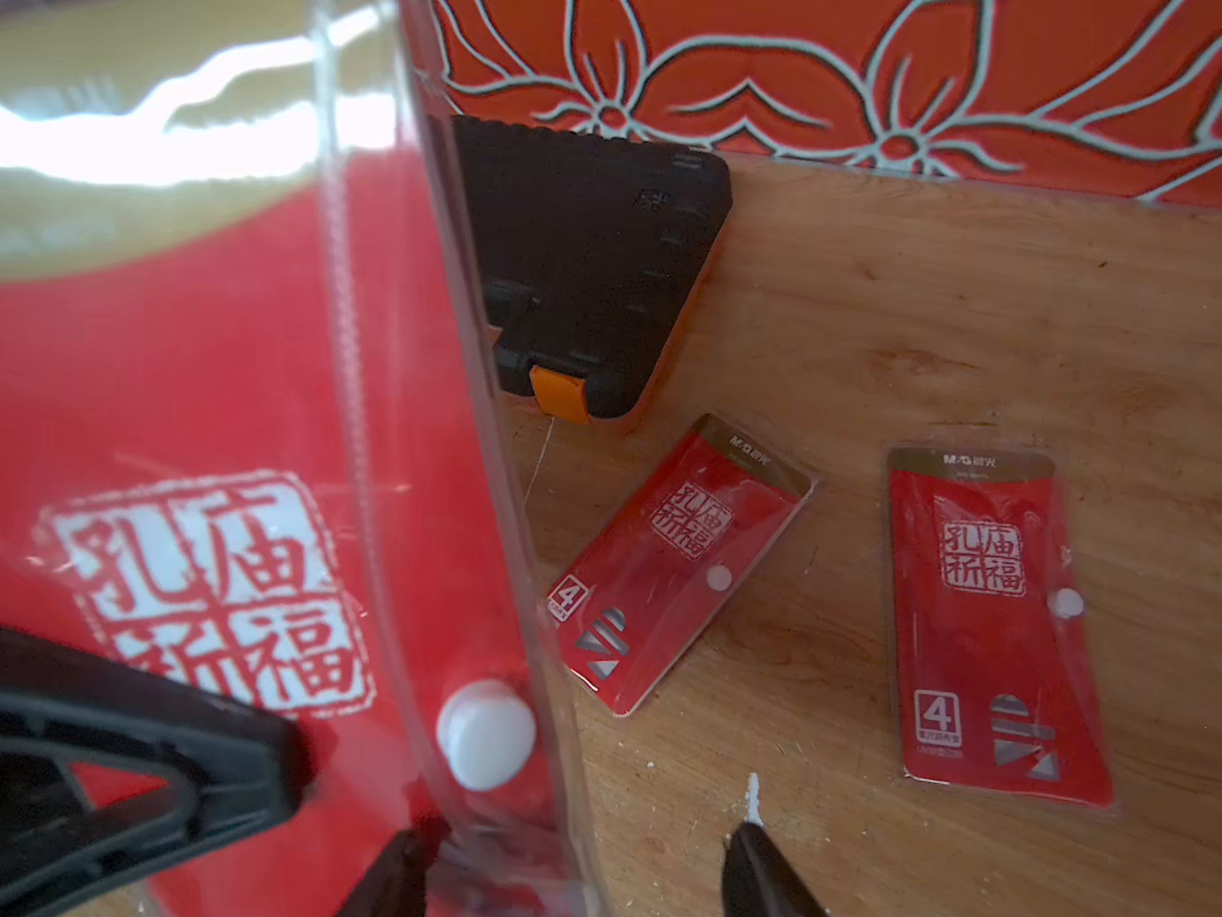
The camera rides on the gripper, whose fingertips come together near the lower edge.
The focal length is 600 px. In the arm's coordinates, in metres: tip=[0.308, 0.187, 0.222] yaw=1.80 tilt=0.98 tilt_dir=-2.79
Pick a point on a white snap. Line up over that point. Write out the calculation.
White snap: at (487, 735)
Where the gripper would land: (661, 869)
Offset right in the image ~ -0.010 m
Offset up in the image ~ 0.014 m
Image right, in the arm's axes = (cos(yaw), sin(yaw)) = (cos(1.80), sin(1.80)) = (-0.227, 0.974)
Image up, in the arm's axes = (-sin(yaw), cos(yaw)) = (-0.974, -0.227)
Move = offset right * image right + offset up * image up = -0.010 * (-0.227, 0.974) + 0.014 * (-0.974, -0.227) = (-0.011, -0.013) m
Target = tip + move = (0.308, 0.187) + (-0.011, -0.013) = (0.297, 0.174) m
Distance to move = sqrt((-0.011)**2 + (-0.013)**2) = 0.017 m
Lined up already (within 0.02 m)? 0.017 < 0.02, so yes
